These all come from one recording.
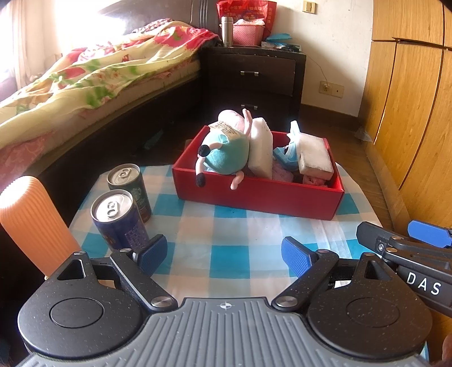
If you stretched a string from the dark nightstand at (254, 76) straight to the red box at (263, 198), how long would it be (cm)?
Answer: 85.8
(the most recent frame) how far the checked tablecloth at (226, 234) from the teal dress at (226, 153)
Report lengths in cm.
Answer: 12.7
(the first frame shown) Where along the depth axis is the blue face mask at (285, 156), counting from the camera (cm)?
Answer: 39.2
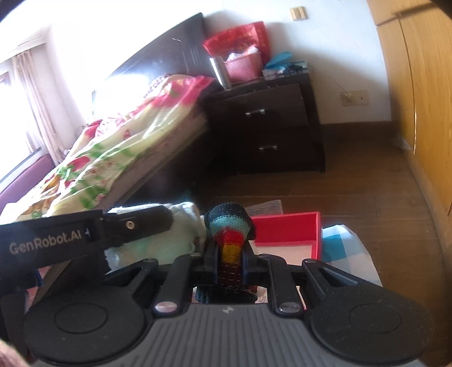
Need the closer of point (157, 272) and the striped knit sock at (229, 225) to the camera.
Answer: point (157, 272)
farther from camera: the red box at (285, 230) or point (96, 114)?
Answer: point (96, 114)
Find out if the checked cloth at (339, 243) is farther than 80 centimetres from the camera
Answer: no
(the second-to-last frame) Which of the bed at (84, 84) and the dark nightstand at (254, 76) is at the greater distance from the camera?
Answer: dark nightstand
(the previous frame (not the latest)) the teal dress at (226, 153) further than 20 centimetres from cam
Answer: yes
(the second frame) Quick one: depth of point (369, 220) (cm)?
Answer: 63.2
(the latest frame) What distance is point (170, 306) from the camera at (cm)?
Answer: 5.6
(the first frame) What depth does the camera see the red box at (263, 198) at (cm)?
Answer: 34.1
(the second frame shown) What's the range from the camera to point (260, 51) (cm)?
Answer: 97.2
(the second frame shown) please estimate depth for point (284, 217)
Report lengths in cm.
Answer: 34.2
